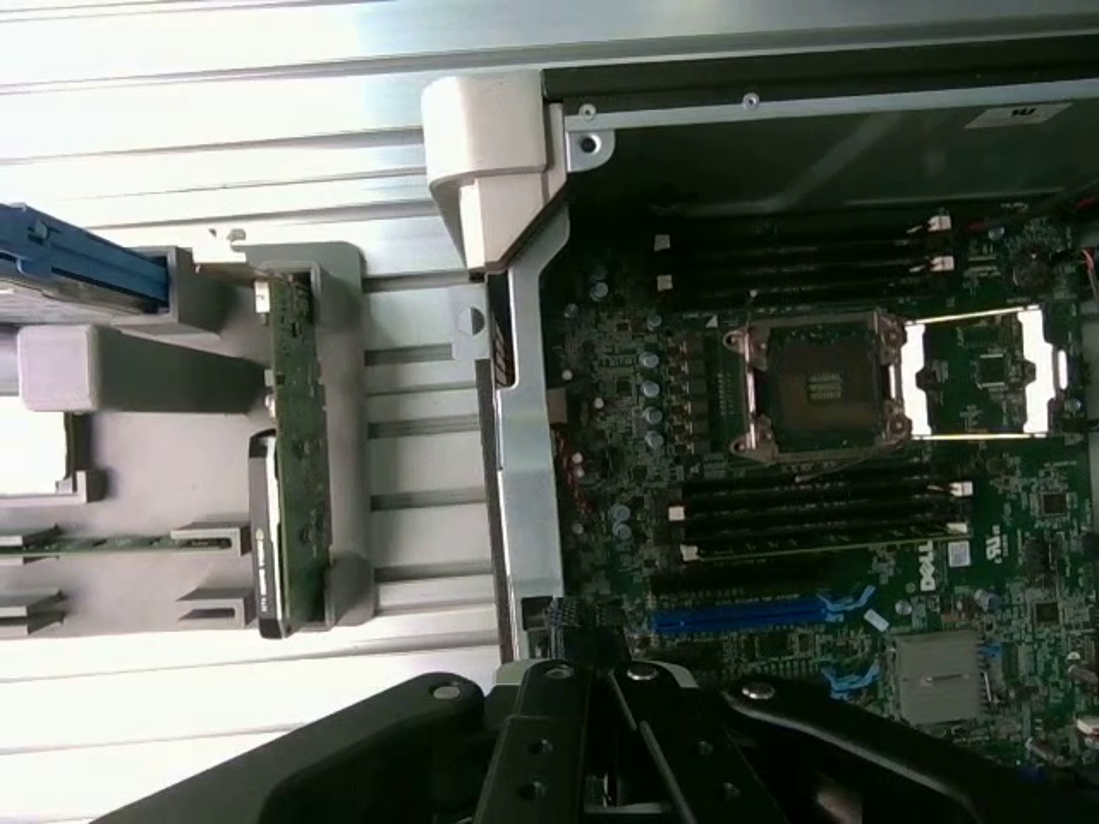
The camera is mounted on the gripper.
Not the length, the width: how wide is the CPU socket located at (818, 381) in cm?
around 8.4 centimeters
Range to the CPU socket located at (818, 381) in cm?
around 35.2 centimeters
